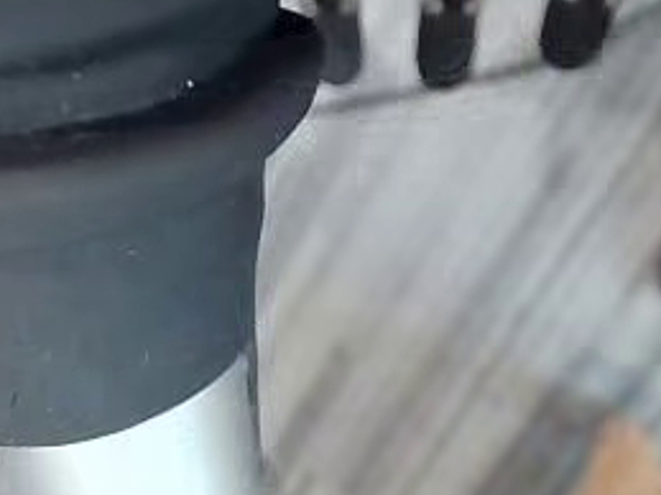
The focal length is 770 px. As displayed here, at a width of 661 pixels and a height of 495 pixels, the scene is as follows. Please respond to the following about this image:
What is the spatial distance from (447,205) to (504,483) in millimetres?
223

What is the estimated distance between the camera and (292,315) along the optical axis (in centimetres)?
68.3

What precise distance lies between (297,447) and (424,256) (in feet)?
0.659

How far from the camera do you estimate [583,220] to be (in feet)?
1.902

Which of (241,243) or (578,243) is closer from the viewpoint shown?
(241,243)

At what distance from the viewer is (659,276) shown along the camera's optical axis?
0.557 m

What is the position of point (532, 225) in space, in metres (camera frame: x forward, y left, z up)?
(0.596, -0.157, 0.017)

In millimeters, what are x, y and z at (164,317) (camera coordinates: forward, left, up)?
(74, 15, -6)

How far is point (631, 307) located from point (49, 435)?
1.793ft

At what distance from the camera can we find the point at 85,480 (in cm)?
9.1

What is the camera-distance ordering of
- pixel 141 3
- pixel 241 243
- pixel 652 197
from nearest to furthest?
pixel 141 3
pixel 241 243
pixel 652 197

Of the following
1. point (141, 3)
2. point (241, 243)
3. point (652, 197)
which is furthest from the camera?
point (652, 197)

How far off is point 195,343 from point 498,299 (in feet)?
1.804

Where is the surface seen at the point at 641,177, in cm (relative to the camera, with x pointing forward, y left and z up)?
(56.1, -23.3, 5.3)

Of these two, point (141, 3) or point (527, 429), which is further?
point (527, 429)

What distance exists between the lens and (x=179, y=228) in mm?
65

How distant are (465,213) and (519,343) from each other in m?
0.111

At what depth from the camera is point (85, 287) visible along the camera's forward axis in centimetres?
7.0

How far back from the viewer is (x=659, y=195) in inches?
21.89

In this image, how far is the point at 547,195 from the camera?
0.590 metres

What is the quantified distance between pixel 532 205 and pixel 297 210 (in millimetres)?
203

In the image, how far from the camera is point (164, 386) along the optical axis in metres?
0.083

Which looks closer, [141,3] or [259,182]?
[141,3]
